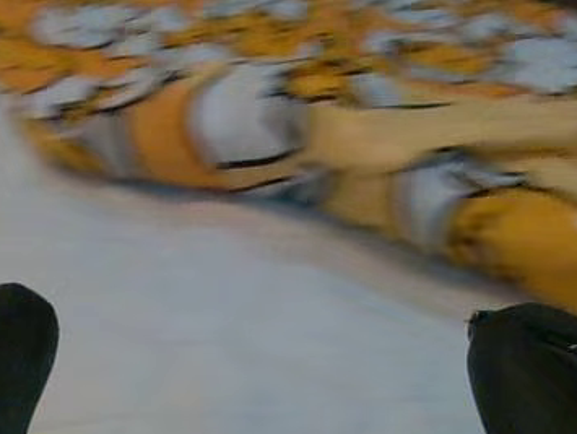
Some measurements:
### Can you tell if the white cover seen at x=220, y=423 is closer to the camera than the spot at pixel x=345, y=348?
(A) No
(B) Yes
B

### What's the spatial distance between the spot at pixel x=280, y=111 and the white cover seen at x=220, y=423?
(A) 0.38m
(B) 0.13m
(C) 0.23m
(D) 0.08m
C

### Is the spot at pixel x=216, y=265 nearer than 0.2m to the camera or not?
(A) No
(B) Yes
A

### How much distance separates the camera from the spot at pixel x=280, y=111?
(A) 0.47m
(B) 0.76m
A

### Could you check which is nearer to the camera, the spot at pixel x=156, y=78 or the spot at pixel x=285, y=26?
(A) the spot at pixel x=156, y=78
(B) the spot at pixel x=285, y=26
A

